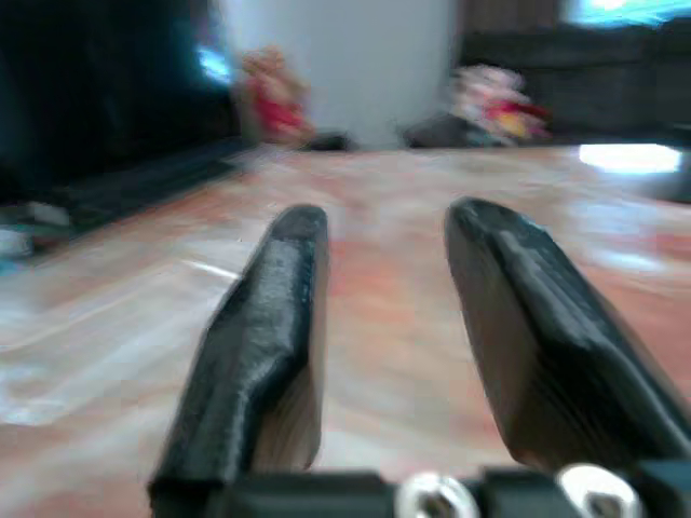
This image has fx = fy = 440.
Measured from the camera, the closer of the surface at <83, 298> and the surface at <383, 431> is the surface at <383, 431>.
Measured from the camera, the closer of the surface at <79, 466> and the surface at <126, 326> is the surface at <79, 466>.
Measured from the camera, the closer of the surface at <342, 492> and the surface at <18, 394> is the surface at <342, 492>.
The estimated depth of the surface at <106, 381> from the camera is 0.31 m.
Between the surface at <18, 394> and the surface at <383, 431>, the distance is 0.26 m.
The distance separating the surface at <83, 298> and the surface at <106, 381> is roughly 0.18 m.
